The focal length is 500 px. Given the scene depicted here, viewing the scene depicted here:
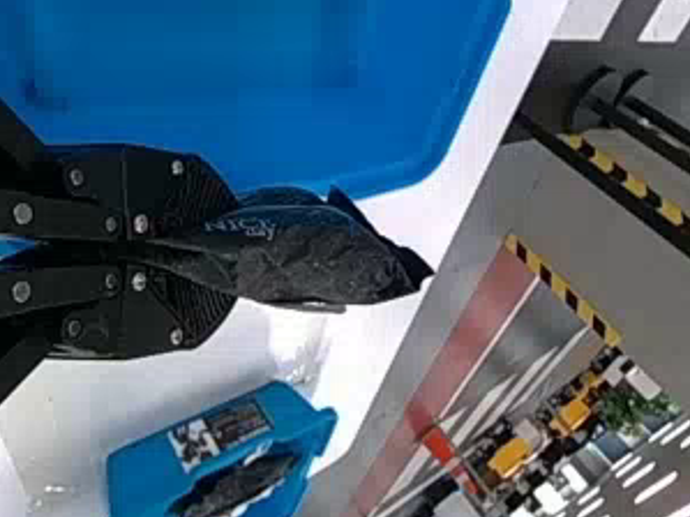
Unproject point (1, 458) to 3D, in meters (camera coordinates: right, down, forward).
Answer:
(-0.260, 0.152, 0.408)

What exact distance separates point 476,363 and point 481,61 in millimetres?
4457

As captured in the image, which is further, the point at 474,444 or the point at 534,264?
the point at 474,444

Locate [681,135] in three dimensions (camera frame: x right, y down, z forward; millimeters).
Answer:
(1563, -575, 2150)

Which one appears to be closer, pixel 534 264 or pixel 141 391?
pixel 141 391

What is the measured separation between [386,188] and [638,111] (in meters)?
2.54

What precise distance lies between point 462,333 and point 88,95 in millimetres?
3527

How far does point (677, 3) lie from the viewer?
2033mm

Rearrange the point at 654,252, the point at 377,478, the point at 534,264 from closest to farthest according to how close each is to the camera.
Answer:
the point at 654,252 → the point at 534,264 → the point at 377,478

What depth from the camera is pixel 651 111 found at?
2.26m

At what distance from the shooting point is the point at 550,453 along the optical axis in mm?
9637

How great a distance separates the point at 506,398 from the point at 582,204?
5.19 m

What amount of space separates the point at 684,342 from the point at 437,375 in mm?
2101

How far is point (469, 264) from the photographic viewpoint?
8.996 ft

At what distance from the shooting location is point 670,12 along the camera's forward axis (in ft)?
6.73

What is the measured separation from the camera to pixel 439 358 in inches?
144.55

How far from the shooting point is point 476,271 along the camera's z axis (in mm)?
2877

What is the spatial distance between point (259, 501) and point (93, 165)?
0.68m

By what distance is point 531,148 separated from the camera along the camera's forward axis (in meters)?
2.21

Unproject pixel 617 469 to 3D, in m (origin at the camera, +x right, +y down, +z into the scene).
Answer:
(5.415, 4.214, 9.423)

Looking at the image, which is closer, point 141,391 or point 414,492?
point 141,391

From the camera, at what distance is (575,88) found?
6.770 ft

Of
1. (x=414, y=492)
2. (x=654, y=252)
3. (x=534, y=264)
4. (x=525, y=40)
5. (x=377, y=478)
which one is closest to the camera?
(x=525, y=40)
